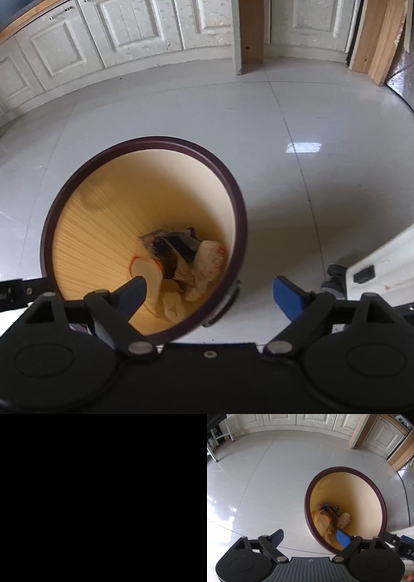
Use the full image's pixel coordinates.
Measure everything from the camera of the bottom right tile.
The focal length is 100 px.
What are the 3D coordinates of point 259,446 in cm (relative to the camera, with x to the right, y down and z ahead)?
(-42.1, -50.8, 59.7)

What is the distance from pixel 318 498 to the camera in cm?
36.7

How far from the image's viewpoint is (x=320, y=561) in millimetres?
58

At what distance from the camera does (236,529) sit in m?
0.393

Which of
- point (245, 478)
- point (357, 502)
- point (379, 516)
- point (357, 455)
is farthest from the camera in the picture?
point (357, 455)

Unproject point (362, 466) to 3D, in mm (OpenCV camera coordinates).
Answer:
(410, -329, 628)

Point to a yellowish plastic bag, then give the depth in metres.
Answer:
(323, 521), 0.374 metres

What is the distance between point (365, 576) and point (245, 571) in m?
0.073

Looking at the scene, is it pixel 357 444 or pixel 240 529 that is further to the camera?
pixel 357 444

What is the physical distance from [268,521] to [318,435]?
0.843m

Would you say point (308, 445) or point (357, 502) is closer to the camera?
point (357, 502)

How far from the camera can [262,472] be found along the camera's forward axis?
516mm

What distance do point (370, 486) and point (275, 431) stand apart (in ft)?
3.260

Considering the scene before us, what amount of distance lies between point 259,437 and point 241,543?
101.0 cm

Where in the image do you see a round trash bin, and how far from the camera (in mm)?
(378, 496), 245 mm

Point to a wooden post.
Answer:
(356, 433)

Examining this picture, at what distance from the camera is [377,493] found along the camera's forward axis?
24.6 centimetres

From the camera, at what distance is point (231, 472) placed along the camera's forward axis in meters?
0.499

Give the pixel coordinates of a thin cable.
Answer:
(406,500)

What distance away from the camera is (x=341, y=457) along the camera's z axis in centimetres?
62.8

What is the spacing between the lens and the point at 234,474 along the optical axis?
49.5 cm

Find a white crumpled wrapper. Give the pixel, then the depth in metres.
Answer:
(344, 519), 0.409 metres
